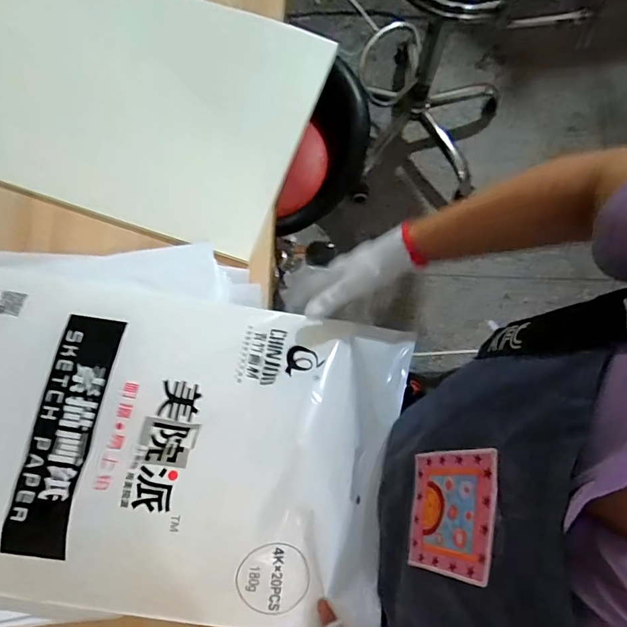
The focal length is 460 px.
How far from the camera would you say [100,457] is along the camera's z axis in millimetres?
478

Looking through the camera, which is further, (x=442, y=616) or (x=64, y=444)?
(x=64, y=444)

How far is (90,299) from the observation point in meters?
0.57

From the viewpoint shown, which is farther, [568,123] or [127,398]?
[568,123]

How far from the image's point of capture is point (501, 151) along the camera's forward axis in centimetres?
165.1

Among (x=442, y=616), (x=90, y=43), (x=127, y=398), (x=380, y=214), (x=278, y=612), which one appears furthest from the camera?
(x=380, y=214)

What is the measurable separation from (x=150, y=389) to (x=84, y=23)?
0.56 m

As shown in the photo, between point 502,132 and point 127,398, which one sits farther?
point 502,132

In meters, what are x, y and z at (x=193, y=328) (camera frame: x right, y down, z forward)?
(-0.149, 0.024, 0.561)

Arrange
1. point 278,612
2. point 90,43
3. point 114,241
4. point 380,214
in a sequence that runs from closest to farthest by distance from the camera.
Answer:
1. point 278,612
2. point 114,241
3. point 90,43
4. point 380,214

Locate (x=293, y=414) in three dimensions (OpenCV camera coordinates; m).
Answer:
(-0.024, 0.120, 0.508)

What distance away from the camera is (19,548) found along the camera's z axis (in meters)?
0.44

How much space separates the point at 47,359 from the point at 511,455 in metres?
0.51

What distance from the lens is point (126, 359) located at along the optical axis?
1.740ft

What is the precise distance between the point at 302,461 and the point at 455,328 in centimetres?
106.4

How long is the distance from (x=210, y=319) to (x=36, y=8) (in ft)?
1.73

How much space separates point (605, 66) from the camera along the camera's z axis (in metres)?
1.84

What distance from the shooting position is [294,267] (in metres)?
1.50

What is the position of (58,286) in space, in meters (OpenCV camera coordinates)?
(-0.324, -0.029, 0.576)

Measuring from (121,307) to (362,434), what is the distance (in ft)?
1.10

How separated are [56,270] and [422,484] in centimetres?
52.3

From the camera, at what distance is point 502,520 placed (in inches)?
10.11

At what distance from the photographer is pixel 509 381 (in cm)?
29.8
